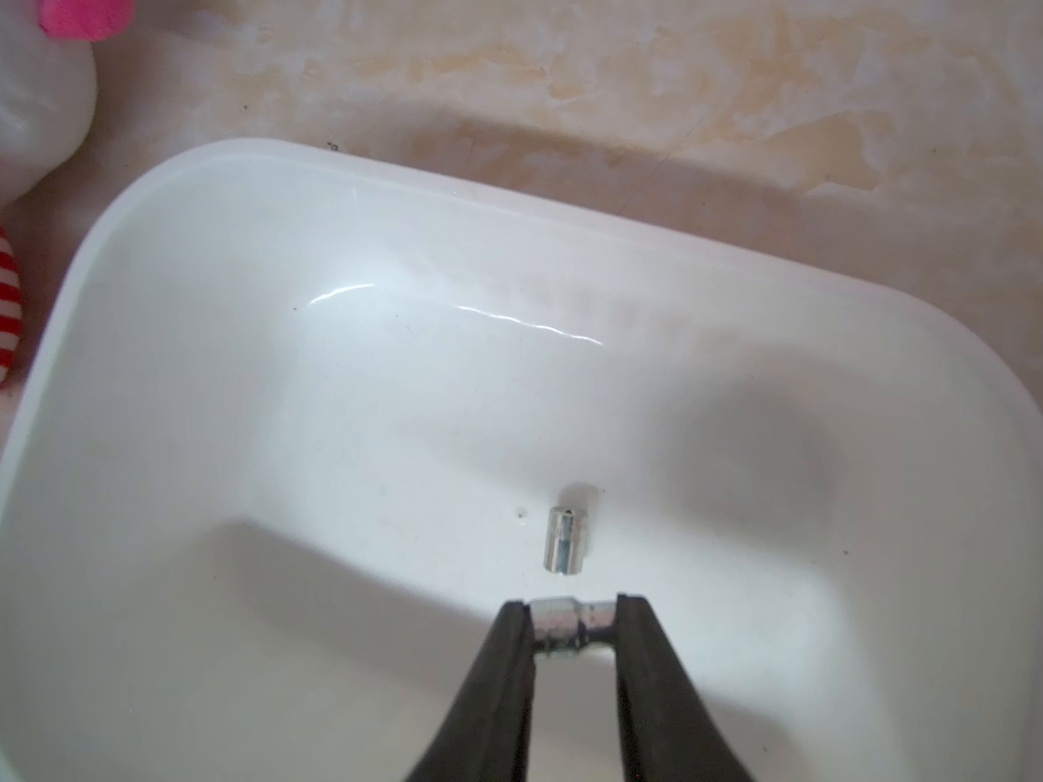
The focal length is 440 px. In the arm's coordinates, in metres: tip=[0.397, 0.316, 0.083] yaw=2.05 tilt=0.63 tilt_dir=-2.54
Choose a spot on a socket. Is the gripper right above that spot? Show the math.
Socket: pixel (559, 623)
Spot straight below the gripper: (572, 634)
Error right in the image ≈ -0.002 m
Error up in the image ≈ 0.002 m
Image right, in the arm's axes = (cos(yaw), sin(yaw)) = (cos(2.05), sin(2.05)) = (-0.461, 0.887)
Image up, in the arm's axes = (-sin(yaw), cos(yaw)) = (-0.887, -0.461)
Move = error right · image right + error up · image up = -0.002 · (-0.461, 0.887) + 0.002 · (-0.887, -0.461) = (-0.001, -0.003) m
New position = tip + move = (0.397, 0.316) + (-0.001, -0.003) = (0.396, 0.313) m
Distance to move = √((-0.001)² + (-0.003)²) = 0.003 m
Lined up (within 0.02 m)? 0.003 < 0.02, so yes
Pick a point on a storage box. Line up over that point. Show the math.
Storage box: pixel (225, 204)
Spot straight below the gripper: (572, 634)
Error right in the image ≈ -0.108 m
Error up in the image ≈ 0.105 m
Image right, in the arm's axes = (cos(yaw), sin(yaw)) = (cos(2.05), sin(2.05)) = (-0.461, 0.887)
Image up, in the arm's axes = (-sin(yaw), cos(yaw)) = (-0.887, -0.461)
Move = error right · image right + error up · image up = -0.108 · (-0.461, 0.887) + 0.105 · (-0.887, -0.461) = (-0.043, -0.144) m
New position = tip + move = (0.397, 0.316) + (-0.043, -0.144) = (0.354, 0.172) m
Distance to move = √((-0.043)² + (-0.144)²) = 0.150 m
Already lined up (within 0.02 m)? 0.150 ≥ 0.02, so no
